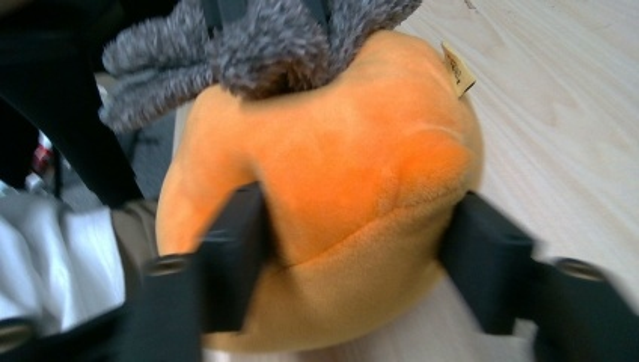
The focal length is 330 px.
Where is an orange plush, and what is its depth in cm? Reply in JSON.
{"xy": [356, 148], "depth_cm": 7.7}
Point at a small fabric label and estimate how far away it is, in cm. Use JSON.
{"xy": [458, 76], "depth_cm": 9.4}
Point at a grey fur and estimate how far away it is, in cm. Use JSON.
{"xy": [273, 56], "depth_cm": 9.9}
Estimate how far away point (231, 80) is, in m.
0.101
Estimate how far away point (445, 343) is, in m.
0.133
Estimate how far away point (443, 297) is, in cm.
14.4
